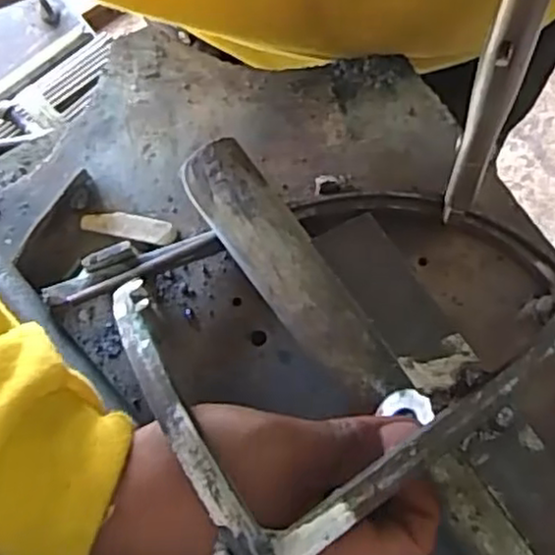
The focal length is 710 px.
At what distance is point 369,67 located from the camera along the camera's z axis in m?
0.356

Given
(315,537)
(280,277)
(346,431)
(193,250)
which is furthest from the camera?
(193,250)

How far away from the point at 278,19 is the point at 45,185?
0.474ft

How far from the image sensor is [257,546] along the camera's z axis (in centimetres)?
20.8

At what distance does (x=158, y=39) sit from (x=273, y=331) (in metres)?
0.163

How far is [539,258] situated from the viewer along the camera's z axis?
33.2 cm

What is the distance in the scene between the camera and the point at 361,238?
0.249 metres

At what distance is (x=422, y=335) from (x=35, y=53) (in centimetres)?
60.1

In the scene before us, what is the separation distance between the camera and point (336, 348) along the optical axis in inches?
11.44

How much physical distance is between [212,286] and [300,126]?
0.304 feet

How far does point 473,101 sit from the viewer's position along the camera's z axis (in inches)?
10.31

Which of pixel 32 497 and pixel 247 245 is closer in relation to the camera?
pixel 32 497

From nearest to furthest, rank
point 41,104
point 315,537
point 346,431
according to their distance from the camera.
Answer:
1. point 315,537
2. point 346,431
3. point 41,104

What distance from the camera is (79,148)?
0.358m

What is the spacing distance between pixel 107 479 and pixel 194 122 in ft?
0.646

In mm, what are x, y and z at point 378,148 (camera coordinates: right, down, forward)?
(50, -65, 354)

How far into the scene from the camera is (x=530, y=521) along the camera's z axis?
0.740ft

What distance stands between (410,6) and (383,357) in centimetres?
14.5

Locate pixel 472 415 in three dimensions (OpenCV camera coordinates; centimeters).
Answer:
(6.1, 4.3, 22.3)

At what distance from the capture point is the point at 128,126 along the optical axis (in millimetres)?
360

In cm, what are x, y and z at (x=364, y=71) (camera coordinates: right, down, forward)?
(4.4, -10.4, 35.7)

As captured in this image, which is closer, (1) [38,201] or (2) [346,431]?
(2) [346,431]

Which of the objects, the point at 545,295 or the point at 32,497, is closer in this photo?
the point at 32,497
